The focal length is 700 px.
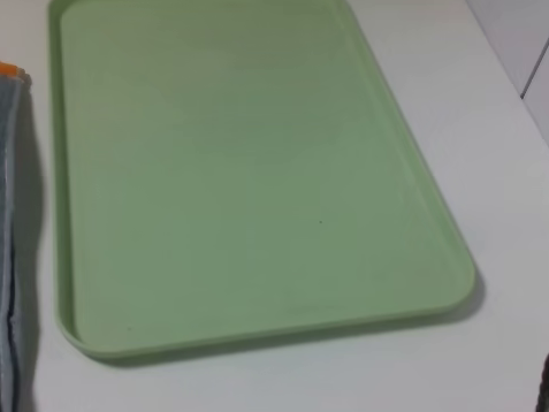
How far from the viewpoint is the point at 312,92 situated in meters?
0.582

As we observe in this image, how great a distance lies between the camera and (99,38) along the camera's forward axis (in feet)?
1.965

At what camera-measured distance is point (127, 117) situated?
1.769 feet

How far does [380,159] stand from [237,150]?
4.29 inches

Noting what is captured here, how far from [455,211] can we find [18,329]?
0.307 metres

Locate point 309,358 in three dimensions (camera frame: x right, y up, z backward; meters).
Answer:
(0.021, -0.092, -0.421)

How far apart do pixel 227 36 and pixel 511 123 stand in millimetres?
250

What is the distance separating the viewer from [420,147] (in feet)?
1.810

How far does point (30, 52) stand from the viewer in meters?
0.580

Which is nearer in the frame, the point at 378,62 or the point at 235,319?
the point at 235,319

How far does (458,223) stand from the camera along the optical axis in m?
0.504

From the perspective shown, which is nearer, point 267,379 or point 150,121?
point 267,379

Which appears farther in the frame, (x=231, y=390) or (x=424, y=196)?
(x=424, y=196)

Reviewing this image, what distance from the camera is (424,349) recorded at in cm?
43.3

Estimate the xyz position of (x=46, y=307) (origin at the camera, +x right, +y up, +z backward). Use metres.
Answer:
(-0.139, -0.062, -0.423)

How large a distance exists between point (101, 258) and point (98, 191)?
0.058m

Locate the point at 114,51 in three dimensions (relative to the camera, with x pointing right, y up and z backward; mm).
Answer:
(-134, 130, -591)

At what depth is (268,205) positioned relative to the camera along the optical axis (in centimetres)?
49.6

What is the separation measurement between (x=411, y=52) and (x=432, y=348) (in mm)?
299

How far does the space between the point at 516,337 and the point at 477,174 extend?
0.141 m

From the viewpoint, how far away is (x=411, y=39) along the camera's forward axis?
64.5cm
